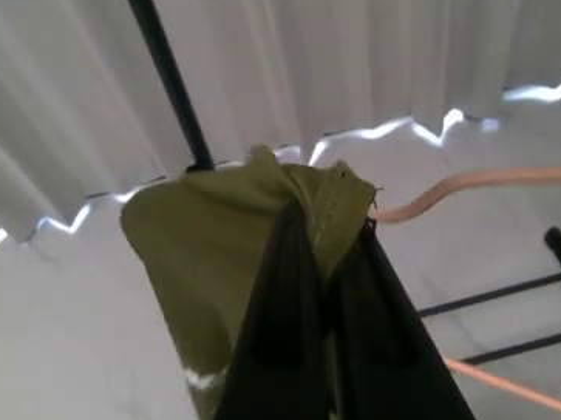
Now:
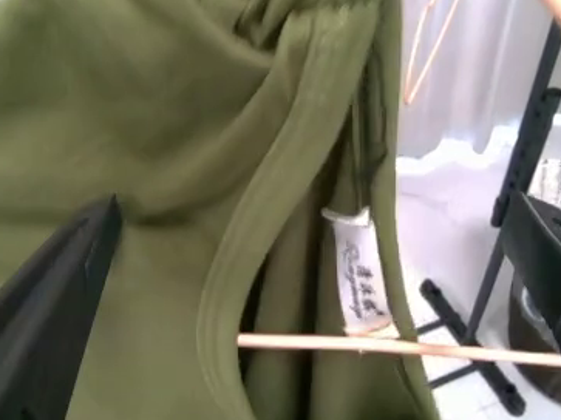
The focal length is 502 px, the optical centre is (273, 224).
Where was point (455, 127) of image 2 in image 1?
out of view
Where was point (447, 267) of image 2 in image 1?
out of view
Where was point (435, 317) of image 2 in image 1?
[560, 269]
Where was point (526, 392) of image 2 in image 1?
out of view
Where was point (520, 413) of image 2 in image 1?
out of view
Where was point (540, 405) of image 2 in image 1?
out of view
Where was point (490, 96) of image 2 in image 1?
out of view
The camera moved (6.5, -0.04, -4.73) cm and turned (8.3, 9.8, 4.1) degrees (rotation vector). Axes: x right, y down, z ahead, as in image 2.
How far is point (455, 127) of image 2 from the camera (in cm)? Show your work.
In image 1: out of view, so can't triangulate
Estimated depth ~ 175.9 cm
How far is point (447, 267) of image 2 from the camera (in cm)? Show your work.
In image 1: out of view, so can't triangulate
Estimated depth ~ 147.4 cm
